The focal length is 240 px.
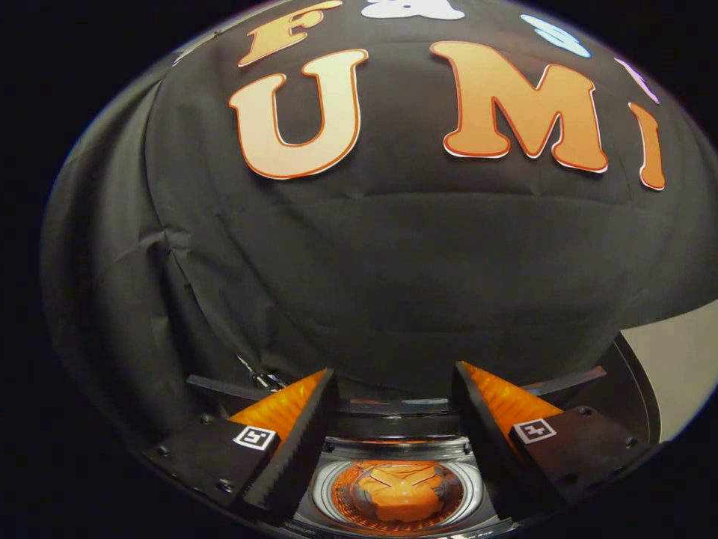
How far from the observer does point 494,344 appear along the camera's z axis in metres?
0.55

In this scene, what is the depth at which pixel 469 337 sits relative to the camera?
0.56m

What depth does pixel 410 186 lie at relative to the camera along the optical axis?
41.5 cm

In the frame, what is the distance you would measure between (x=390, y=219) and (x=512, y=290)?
333mm

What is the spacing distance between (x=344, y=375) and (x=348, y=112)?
2.814ft

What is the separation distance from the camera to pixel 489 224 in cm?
41.2

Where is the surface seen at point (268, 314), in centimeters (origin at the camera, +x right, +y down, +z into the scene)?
(-28.2, 15.5, 69.1)

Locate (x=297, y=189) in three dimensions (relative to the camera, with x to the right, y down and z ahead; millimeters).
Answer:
(-135, -193, 474)

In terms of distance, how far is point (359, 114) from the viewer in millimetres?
358

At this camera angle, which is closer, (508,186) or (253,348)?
(508,186)

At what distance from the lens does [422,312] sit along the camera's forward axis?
55.3 cm

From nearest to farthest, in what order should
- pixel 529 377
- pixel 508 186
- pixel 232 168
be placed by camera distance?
pixel 508 186 < pixel 232 168 < pixel 529 377

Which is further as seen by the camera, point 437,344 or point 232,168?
point 437,344

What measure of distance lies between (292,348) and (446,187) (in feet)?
2.31

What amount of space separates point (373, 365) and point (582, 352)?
2.396ft

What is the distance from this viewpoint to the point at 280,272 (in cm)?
60.1

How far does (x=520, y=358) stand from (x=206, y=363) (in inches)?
39.64

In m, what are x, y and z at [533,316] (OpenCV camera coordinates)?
(0.436, 0.137, 0.481)

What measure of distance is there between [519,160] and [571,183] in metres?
0.13

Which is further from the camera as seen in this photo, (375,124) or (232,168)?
(232,168)

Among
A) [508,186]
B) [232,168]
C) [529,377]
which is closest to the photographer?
[508,186]

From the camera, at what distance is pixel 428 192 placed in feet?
1.35

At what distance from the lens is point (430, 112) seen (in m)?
0.33
